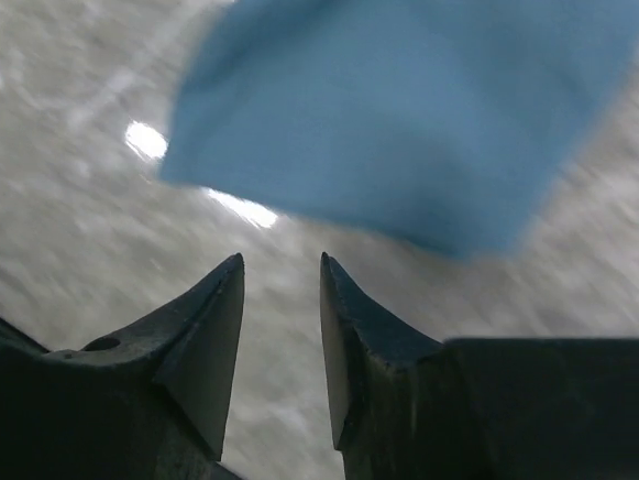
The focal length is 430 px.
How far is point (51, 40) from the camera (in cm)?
21.4
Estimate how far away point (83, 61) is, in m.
0.21
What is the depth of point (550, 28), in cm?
18.3
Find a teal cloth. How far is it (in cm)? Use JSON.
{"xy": [408, 95], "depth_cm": 19.5}
